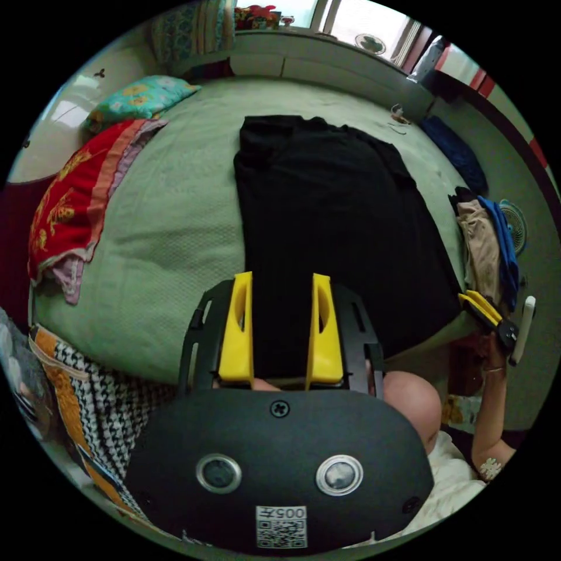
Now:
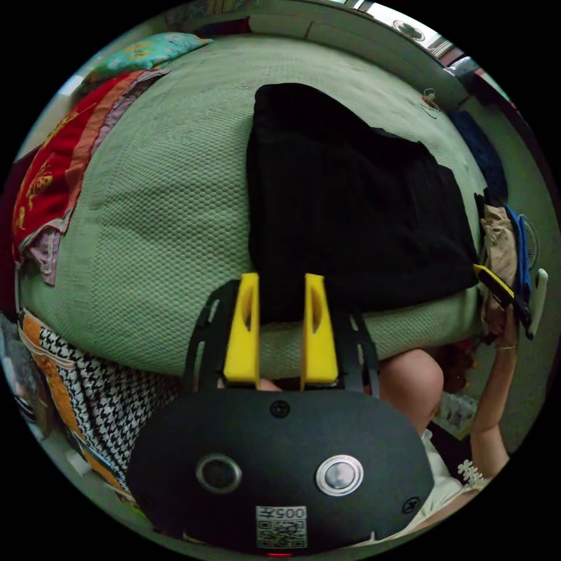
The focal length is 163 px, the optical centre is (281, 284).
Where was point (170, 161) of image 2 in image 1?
[182, 210]
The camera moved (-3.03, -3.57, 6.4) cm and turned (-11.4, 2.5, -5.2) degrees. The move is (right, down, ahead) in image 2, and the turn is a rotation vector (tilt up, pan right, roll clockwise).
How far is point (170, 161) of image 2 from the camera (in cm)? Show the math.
Same point in image 1: (182, 210)
Lens distortion: too large to triangulate
Depth by eye ≈ 18.1 cm
